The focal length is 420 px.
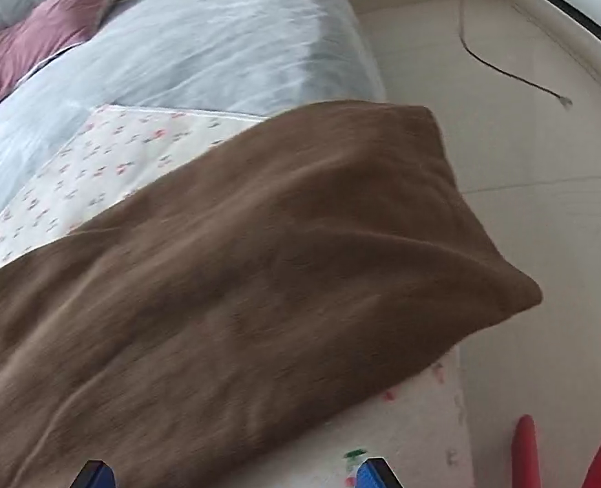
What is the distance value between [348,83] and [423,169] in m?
0.12

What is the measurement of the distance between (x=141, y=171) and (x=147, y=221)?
94mm

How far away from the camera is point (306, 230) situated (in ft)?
0.63

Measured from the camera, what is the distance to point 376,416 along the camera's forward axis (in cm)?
14.7

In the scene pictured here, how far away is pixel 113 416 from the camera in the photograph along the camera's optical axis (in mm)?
160

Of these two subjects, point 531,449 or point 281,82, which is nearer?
point 281,82

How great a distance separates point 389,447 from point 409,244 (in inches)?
3.64

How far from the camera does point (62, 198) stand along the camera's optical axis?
34.6 centimetres

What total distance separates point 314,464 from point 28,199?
408 mm

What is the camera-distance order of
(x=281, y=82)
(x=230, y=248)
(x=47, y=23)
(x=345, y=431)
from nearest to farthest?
(x=345, y=431), (x=230, y=248), (x=281, y=82), (x=47, y=23)

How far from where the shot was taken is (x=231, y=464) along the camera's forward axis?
0.470 ft

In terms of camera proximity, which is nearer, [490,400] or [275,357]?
[275,357]

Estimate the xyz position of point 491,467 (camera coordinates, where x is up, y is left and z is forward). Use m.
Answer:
(-0.279, -0.272, 0.476)

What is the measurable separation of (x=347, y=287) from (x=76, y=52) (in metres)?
0.94

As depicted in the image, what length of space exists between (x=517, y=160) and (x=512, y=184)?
7.6cm

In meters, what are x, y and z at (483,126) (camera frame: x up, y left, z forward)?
(0.284, -0.414, 0.880)

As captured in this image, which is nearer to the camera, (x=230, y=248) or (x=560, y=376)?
(x=230, y=248)

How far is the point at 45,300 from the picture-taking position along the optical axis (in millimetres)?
219

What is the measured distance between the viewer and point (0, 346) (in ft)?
0.68

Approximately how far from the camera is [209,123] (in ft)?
1.05

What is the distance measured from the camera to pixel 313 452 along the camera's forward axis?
141 mm

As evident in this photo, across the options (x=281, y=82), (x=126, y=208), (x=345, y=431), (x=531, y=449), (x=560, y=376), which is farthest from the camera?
(x=560, y=376)

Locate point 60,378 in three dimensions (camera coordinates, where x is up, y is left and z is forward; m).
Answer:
(-0.062, 0.119, 0.177)
